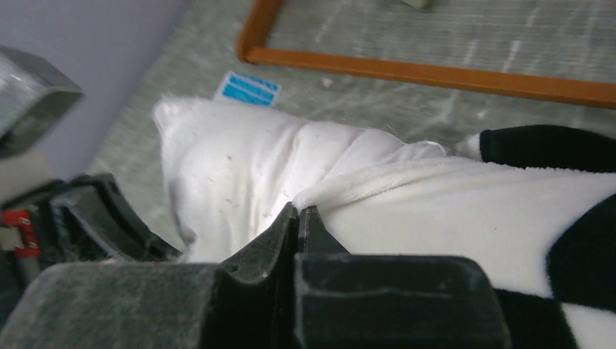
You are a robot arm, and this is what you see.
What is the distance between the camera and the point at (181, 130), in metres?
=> 0.212 meters
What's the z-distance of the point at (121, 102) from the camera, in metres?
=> 0.525 meters
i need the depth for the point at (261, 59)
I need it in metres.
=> 0.433 meters
